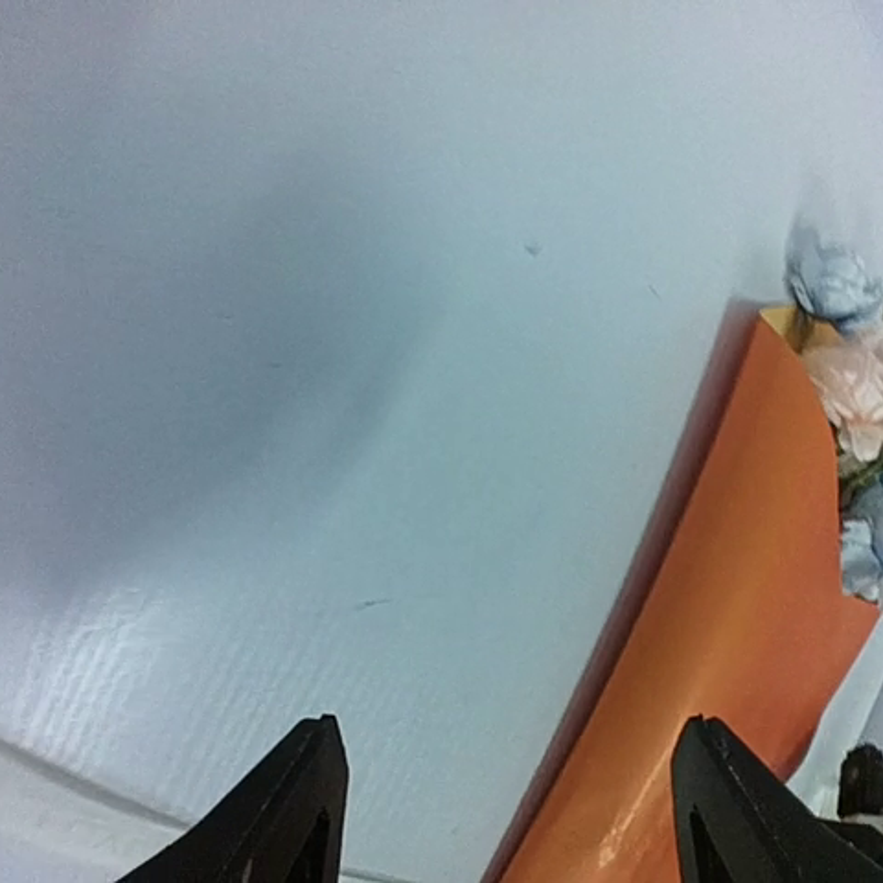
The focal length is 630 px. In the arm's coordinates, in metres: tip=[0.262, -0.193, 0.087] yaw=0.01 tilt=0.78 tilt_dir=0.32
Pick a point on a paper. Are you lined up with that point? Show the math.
Paper: at (755, 552)
Going straight down, the gripper lands at: (295, 572)
Error right in the image ≈ 0.164 m
Error up in the image ≈ -0.030 m (measured in the arm's xy plane; from this camera angle, the point appears above the landing spot)
Image right, in the arm's axes = (cos(yaw), sin(yaw)) = (cos(0.01), sin(0.01)) = (1.000, 0.010)
Image up, in the arm's axes = (-sin(yaw), cos(yaw)) = (-0.010, 1.000)
Move = error right × image right + error up × image up = 0.164 × (1.000, 0.010) + (-0.030) × (-0.010, 1.000) = (0.164, -0.028) m
New position = tip + move = (0.262, -0.193) + (0.164, -0.028) = (0.426, -0.221) m
Distance to move = √(0.164² + (-0.028)²) = 0.166 m
Lined up (within 0.02 m)? 0.166 ≥ 0.02, so no
